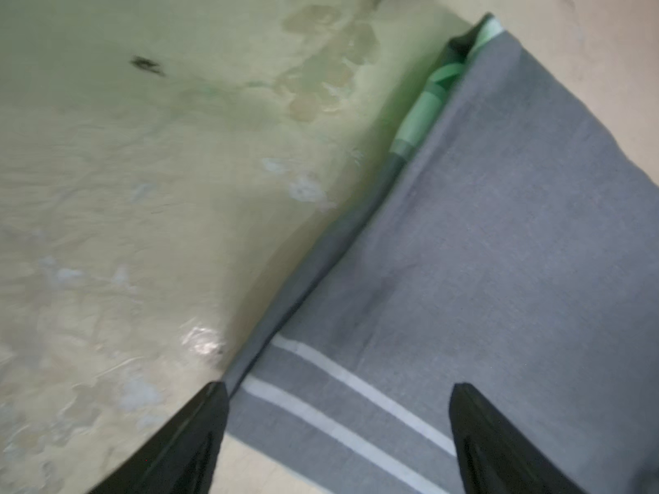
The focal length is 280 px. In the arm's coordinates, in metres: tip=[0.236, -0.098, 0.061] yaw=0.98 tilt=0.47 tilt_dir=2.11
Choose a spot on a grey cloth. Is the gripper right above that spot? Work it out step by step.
Grey cloth: at (529, 276)
Going straight down, the gripper lands at: (326, 345)
Error right in the image ~ 0.114 m
Error up in the image ~ 0.029 m
Image right, in the arm's axes = (cos(yaw), sin(yaw)) = (cos(0.98), sin(0.98)) = (0.557, 0.830)
Image up, in the arm's axes = (-sin(yaw), cos(yaw)) = (-0.830, 0.557)
Move = error right * image right + error up * image up = 0.114 * (0.557, 0.830) + 0.029 * (-0.830, 0.557) = (0.039, 0.111) m
Goal = tip + move = (0.236, -0.098) + (0.039, 0.111) = (0.275, 0.013) m
Distance to move = sqrt(0.039**2 + 0.111**2) = 0.118 m
Lined up (within 0.02 m)? 0.118 >= 0.02, so no
